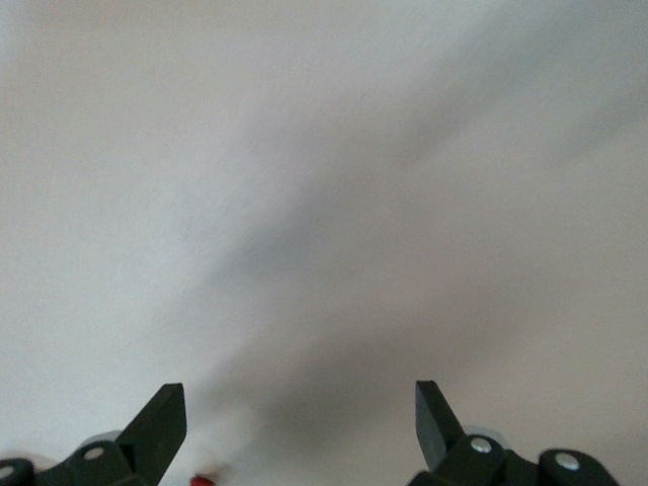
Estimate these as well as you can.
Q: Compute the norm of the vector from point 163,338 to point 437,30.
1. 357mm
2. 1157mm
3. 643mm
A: 1.
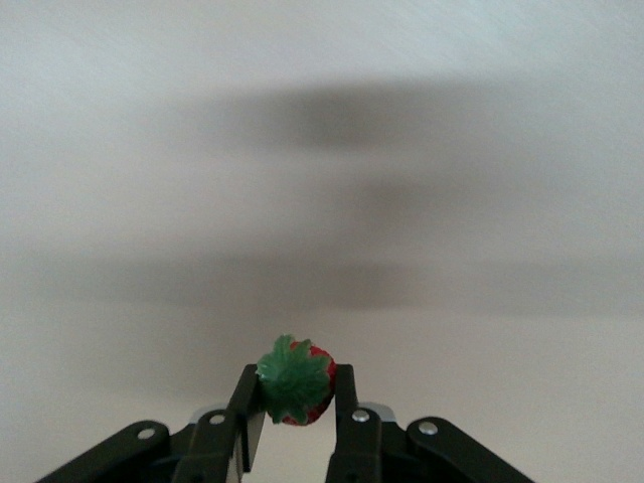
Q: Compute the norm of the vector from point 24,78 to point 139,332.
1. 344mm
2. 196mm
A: 2.
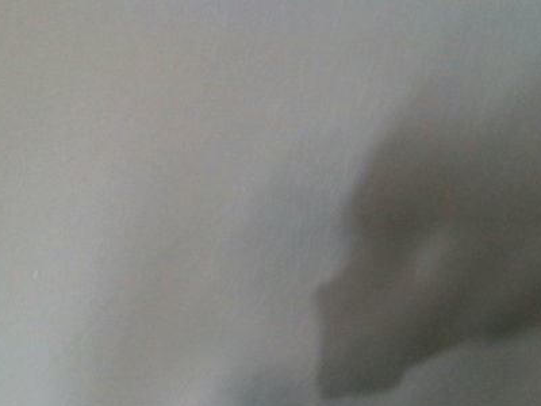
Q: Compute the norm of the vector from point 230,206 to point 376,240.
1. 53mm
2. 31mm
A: 1.
